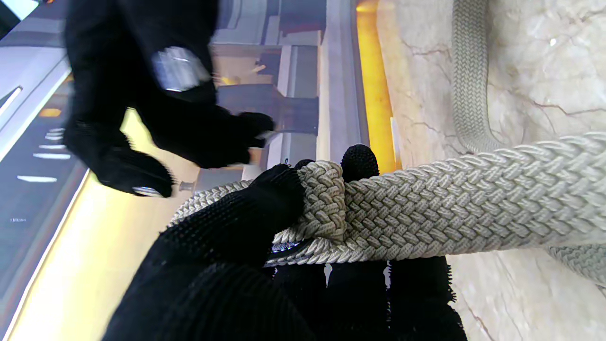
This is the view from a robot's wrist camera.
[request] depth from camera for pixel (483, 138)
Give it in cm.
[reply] About 26.4 centimeters
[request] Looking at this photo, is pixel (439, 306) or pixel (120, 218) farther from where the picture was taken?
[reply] Pixel (120, 218)
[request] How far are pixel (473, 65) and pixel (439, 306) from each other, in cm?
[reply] About 27.5 centimeters
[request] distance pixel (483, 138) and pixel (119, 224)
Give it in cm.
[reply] About 56.3 centimeters
